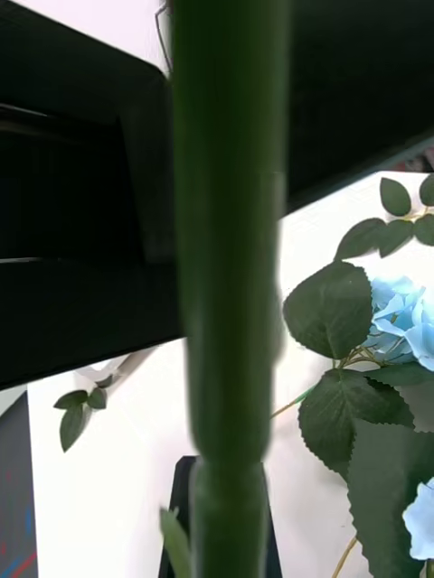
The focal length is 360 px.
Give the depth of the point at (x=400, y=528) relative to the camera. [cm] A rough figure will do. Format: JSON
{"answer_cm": 19}
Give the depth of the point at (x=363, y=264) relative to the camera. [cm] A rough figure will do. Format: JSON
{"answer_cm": 45}
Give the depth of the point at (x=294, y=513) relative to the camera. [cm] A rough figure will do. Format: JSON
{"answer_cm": 31}
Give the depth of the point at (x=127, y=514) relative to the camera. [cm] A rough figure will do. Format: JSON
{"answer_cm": 42}
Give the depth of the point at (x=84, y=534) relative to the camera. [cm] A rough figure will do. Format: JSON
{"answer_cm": 44}
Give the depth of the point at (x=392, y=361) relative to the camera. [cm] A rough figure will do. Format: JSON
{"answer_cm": 30}
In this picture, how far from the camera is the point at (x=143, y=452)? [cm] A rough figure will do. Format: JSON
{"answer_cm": 47}
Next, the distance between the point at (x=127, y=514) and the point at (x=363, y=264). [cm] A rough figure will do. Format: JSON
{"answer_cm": 42}
